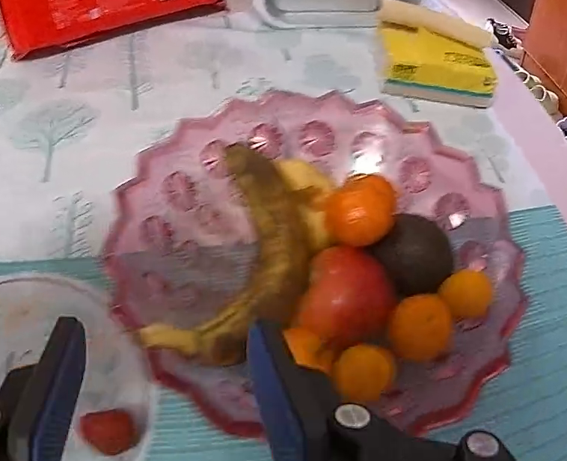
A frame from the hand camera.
From the viewpoint of this photo, the spot at (179, 385) is 21 centimetres away.
From the viewpoint of this photo, the spot at (334, 155) is 37 centimetres away.
From the viewpoint of this photo, the spot at (165, 262) is 29 centimetres away.
From the viewpoint of this photo, the spot at (392, 100) is 48 centimetres away.
From the viewpoint of this photo, the spot at (496, 297) is 27 centimetres away.
From the viewpoint of this photo, the spot at (494, 90) is 47 centimetres away.
